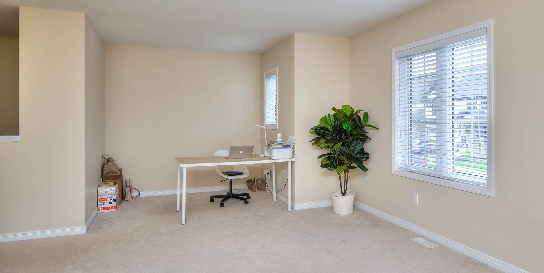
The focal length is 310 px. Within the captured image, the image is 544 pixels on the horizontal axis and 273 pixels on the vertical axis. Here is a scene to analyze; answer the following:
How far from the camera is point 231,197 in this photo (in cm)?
478

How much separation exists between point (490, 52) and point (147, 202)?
15.8 ft

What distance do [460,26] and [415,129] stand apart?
115cm

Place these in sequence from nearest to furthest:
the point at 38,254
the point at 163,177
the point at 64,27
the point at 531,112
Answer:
the point at 531,112 → the point at 38,254 → the point at 64,27 → the point at 163,177

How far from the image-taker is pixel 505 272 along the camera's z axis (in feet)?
8.49

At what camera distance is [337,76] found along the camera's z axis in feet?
15.2

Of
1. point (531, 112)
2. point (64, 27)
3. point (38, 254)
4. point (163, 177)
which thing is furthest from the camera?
point (163, 177)

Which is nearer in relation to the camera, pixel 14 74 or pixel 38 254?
pixel 38 254

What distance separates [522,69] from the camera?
2490 mm

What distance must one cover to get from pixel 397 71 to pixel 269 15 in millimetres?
1683

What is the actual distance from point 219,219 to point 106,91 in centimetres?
290

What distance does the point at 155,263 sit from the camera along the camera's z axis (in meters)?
2.75

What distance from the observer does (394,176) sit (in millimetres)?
3842

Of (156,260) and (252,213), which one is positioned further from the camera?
(252,213)

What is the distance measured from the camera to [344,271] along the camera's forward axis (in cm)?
260

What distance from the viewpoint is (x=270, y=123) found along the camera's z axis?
547cm

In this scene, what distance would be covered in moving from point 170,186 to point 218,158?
1619 mm

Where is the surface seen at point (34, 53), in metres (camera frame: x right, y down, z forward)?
(-2.61, -0.91, 3.38)

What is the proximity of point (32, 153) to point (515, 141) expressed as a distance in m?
4.73

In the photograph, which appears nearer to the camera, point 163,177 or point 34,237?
point 34,237

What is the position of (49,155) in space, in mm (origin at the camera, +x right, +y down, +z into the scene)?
(-2487, 217, 3438)

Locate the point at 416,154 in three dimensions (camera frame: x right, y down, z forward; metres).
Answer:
(1.67, 0.20, 3.56)

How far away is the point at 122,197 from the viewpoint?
502 cm
